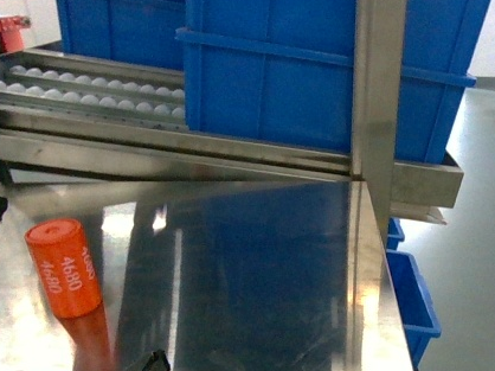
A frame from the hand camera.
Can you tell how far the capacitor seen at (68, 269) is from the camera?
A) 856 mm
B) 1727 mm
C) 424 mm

C) 424 mm

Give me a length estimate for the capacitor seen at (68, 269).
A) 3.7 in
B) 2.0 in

A) 3.7 in

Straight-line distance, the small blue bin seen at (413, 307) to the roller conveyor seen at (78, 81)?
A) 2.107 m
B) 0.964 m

B) 0.964 m

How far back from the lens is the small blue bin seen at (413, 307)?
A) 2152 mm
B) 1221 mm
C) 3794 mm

B) 1221 mm

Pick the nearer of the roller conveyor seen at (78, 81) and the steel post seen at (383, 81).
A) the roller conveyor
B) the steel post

B) the steel post

